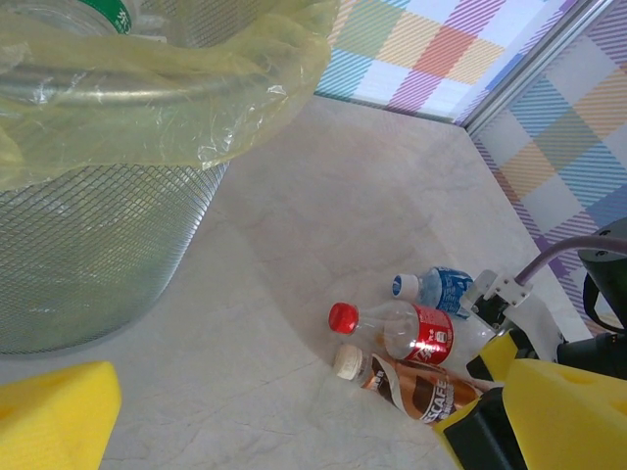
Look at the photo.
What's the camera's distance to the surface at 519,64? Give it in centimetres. 76.7 centimetres, roughly.
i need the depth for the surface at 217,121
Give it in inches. 4.2 inches from the camera.
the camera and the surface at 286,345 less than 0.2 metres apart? no
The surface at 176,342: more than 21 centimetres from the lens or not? yes
